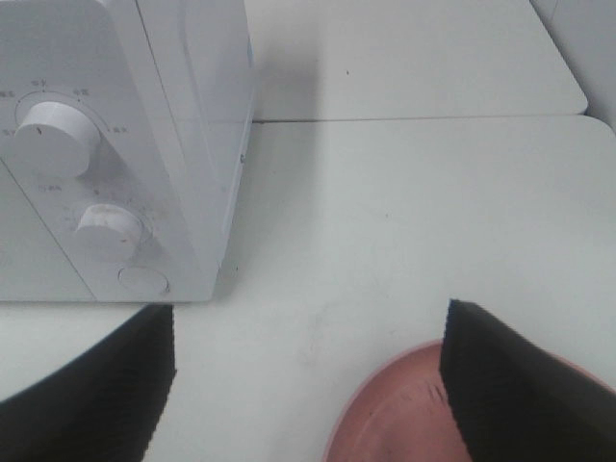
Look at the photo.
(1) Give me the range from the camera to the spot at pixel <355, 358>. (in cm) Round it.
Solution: 36 centimetres
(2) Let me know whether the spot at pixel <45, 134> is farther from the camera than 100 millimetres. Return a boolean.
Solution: True
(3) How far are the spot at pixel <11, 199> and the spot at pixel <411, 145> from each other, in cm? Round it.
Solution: 37 centimetres
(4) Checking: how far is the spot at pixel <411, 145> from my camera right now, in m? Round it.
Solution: 0.52 metres
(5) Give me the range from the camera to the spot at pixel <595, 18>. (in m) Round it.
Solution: 0.54 metres
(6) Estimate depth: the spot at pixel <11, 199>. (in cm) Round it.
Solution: 30 centimetres
